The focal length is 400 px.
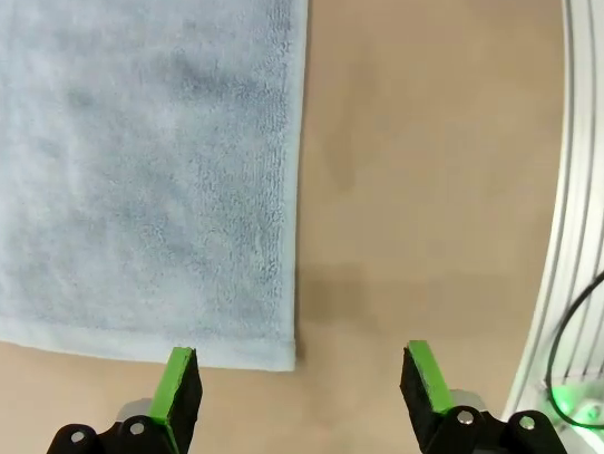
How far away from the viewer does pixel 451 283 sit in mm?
198

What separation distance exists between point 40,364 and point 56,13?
21.0 centimetres

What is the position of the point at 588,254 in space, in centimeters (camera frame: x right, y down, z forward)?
(29.2, 2.5, 33.8)

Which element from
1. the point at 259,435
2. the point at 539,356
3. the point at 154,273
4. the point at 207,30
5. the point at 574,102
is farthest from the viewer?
the point at 539,356

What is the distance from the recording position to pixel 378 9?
0.564 ft

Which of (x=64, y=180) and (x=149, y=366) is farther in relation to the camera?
(x=149, y=366)

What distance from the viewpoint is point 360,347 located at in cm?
20.5

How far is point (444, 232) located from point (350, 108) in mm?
76

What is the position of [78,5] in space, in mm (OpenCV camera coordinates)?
(-117, -119, 169)

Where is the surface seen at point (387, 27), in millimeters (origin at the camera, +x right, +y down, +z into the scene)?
(40, -95, 174)

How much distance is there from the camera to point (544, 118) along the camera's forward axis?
180mm

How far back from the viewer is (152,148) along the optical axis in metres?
0.185

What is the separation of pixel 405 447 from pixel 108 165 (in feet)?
0.771

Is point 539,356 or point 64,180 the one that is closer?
point 64,180

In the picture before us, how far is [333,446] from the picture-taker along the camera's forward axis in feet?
0.720

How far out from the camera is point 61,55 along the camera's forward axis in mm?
174

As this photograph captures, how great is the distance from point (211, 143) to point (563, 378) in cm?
43.2

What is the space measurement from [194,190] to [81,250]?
7.3 cm

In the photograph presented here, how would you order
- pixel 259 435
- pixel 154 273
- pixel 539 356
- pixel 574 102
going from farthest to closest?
pixel 539 356 → pixel 574 102 → pixel 259 435 → pixel 154 273

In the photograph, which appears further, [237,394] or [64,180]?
[237,394]

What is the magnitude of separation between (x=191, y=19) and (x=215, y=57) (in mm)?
24

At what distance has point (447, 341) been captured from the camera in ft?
0.672

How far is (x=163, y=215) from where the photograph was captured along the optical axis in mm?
192
